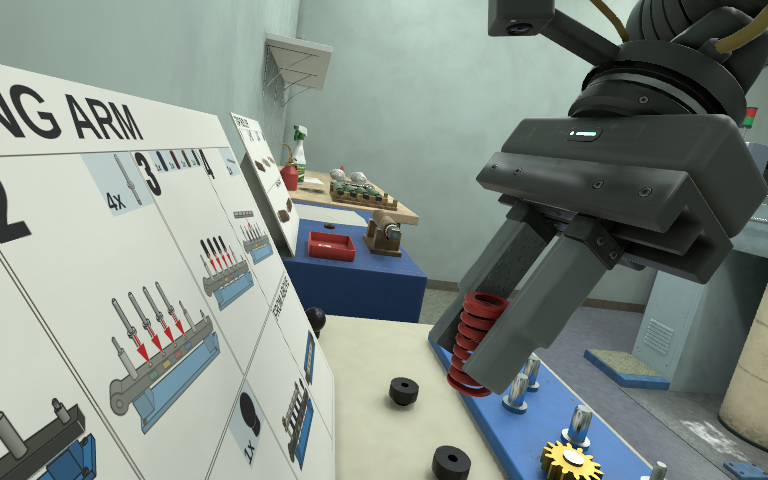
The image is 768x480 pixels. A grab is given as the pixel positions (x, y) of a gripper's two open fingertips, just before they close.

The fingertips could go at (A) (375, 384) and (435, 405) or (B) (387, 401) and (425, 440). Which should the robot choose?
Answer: A

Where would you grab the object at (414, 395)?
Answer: [[378, 392], [426, 404]]

